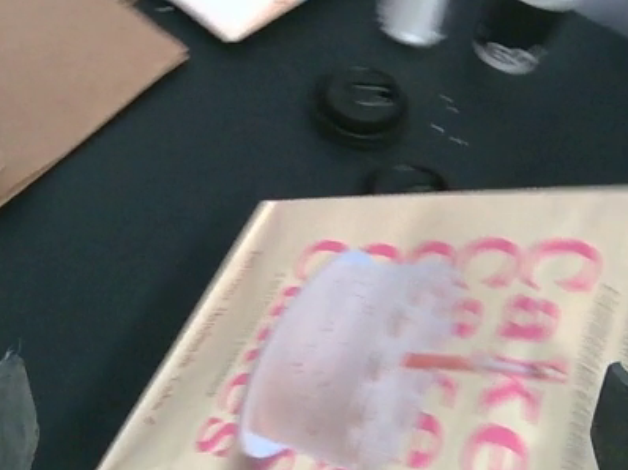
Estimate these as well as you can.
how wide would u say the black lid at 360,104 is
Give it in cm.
Approximately 8.4 cm
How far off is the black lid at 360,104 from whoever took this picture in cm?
Approximately 55.6 cm
